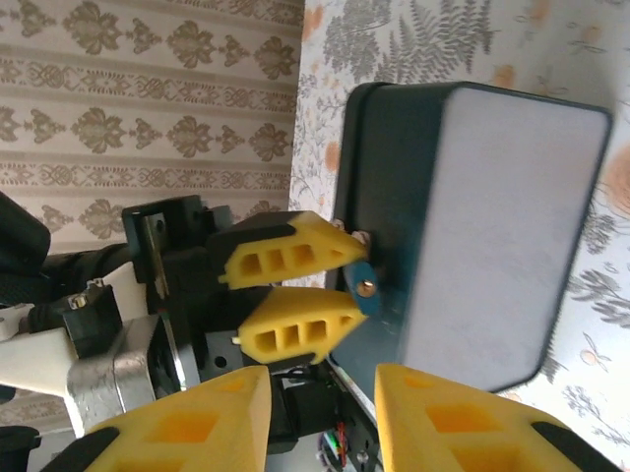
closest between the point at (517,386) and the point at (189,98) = the point at (517,386)
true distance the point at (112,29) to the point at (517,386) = 26.0 inches
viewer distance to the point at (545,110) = 7.0 inches
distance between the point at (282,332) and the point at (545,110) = 6.3 inches
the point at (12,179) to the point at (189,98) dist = 11.3 inches
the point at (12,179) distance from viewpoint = 22.3 inches
